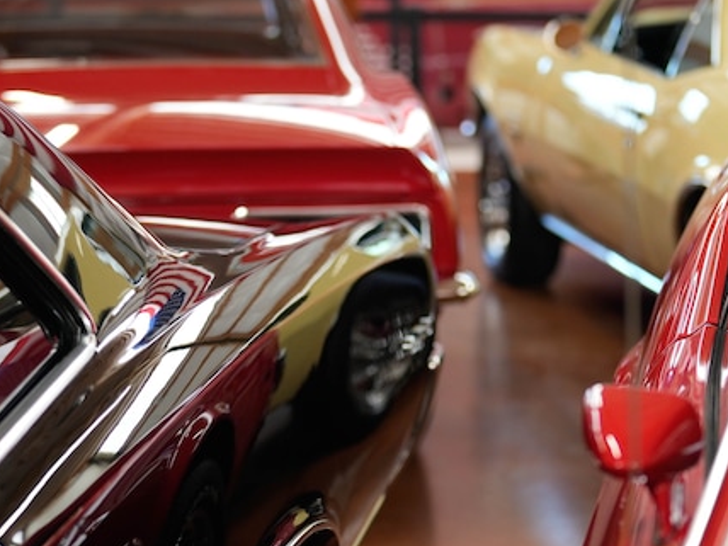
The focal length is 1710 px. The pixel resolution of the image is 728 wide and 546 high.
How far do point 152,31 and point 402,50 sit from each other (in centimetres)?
592

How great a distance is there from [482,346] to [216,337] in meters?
3.61

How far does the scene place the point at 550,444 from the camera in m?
4.76

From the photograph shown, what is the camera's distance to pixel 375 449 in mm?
2833

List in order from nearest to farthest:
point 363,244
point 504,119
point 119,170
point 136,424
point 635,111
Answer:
1. point 136,424
2. point 363,244
3. point 119,170
4. point 635,111
5. point 504,119

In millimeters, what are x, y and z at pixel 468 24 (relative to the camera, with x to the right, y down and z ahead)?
(678, -1610, 11108)

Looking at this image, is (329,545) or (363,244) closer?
(329,545)

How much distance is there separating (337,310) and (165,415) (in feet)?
2.43

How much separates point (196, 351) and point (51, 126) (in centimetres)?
195

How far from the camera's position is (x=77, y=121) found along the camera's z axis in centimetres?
404

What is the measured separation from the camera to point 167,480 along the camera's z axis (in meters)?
1.95

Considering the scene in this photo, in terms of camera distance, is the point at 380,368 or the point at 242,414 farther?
the point at 380,368

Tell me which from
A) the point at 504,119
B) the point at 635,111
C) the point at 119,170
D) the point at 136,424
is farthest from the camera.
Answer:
the point at 504,119

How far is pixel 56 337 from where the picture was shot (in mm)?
2027

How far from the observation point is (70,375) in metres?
1.97

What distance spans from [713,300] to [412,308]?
842mm

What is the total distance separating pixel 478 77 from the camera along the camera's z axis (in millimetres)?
6662

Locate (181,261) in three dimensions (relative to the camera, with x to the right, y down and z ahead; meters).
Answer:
(-0.26, -0.02, 2.46)

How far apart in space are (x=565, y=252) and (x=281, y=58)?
273cm

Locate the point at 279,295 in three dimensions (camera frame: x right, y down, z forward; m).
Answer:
(-0.12, 0.03, 2.51)

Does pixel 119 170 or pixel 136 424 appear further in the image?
pixel 119 170

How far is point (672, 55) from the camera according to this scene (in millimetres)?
5075

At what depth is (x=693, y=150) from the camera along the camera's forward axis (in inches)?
174
